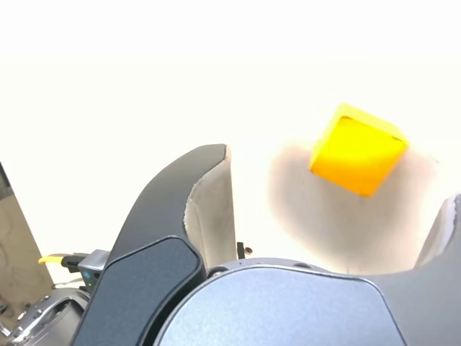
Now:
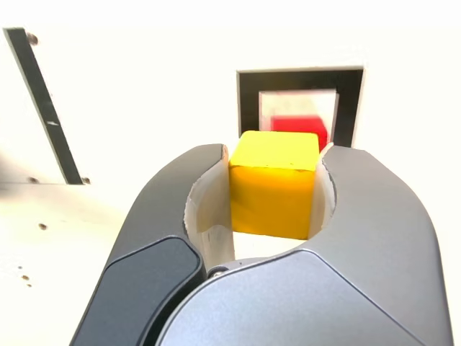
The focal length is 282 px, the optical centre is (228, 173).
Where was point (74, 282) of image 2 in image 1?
out of view
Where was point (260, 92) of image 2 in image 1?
out of view
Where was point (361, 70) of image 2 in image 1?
out of view
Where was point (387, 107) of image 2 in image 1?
out of view
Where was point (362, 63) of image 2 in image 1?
out of view
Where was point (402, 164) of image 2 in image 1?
out of view
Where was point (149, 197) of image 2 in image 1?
on the gripper
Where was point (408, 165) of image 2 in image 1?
out of view
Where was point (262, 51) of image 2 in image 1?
out of view
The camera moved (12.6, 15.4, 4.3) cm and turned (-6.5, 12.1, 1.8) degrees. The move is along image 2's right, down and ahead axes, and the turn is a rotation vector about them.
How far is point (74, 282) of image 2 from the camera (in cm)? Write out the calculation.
Match in image 1: out of view, so can't triangulate
Depth by eye ~ 38.4 cm
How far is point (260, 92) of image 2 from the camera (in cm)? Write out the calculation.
Match in image 1: out of view, so can't triangulate
Depth by eye ~ 22.9 cm
